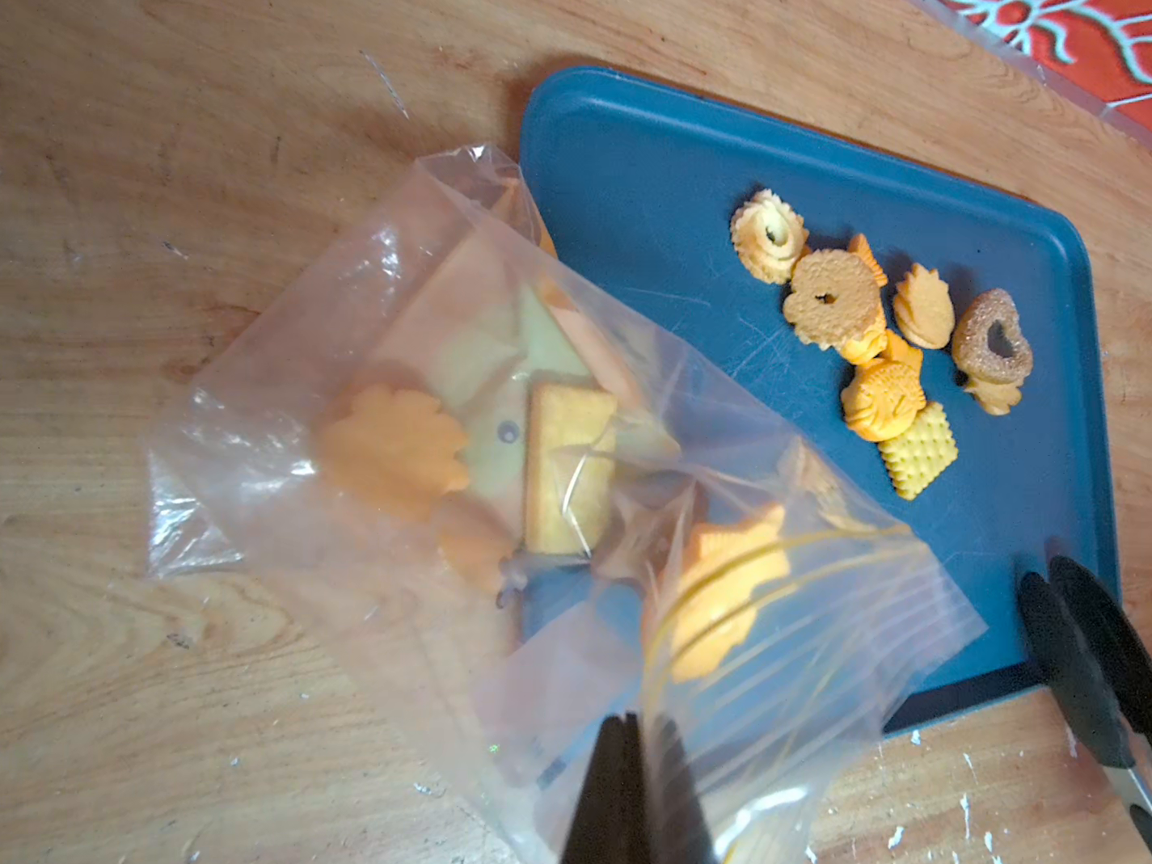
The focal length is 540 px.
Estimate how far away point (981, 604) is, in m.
0.30
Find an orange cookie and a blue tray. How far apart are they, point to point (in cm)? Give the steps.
Orange cookie: pixel (833, 305), depth ≈ 24.6 cm
Blue tray: pixel (644, 161), depth ≈ 23.4 cm
Difference across the image ≈ 10.1 cm
Depth difference = 24.6 - 23.4 = 1.2 cm
Total distance = sqrt(difference across the image^2 + depth difference^2) = sqrt(10.1^2 + 1.2^2) = 10.2 cm
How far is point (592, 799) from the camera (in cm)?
7.4
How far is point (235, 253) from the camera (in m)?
0.17
